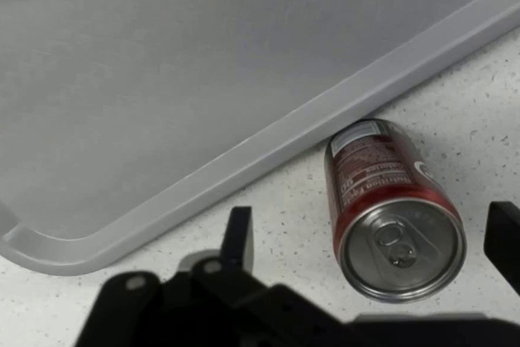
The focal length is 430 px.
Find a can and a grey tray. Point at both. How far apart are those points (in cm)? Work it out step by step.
Can: pixel (399, 240), depth ≈ 18.4 cm
Grey tray: pixel (118, 83), depth ≈ 25.8 cm
Difference across the image ≈ 16.8 cm
Depth difference = 25.8 − 18.4 = 7.4 cm
Total distance = √(difference across the image² + depth difference²) = √(16.8² + 7.4²) = 18.4 cm
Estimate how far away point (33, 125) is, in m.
0.27
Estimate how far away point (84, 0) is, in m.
0.24
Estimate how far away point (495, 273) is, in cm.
31.4
